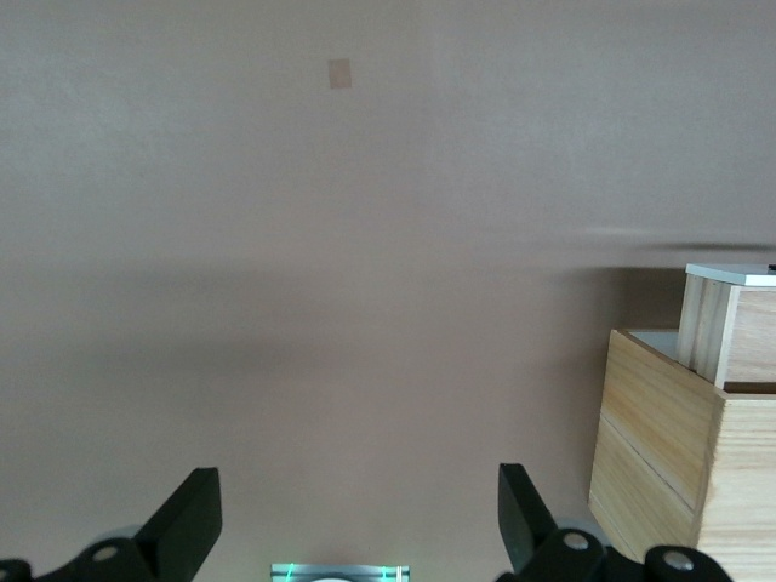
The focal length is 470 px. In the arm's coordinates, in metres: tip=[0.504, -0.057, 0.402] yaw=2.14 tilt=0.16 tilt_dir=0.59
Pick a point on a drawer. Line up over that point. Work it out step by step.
Drawer: pixel (728, 323)
Where the gripper would land: (381, 265)
Error right in the picture ≈ 0.296 m
Error up in the picture ≈ -0.024 m
Picture right, in the arm's axes = (cos(yaw), sin(yaw)) = (cos(2.14), sin(2.14)) = (-0.539, 0.842)
Picture up, in the arm's axes = (-sin(yaw), cos(yaw)) = (-0.842, -0.539)
Move = error right × picture right + error up × picture up = 0.296 × (-0.539, 0.842) + (-0.024) × (-0.842, -0.539) = (-0.139, 0.262) m
Goal = tip + move = (0.504, -0.057) + (-0.139, 0.262) = (0.365, 0.205) m
Length of the move = √((-0.139)² + 0.262²) = 0.297 m
Already lined up (within 0.02 m)? 0.297 ≥ 0.02, so no
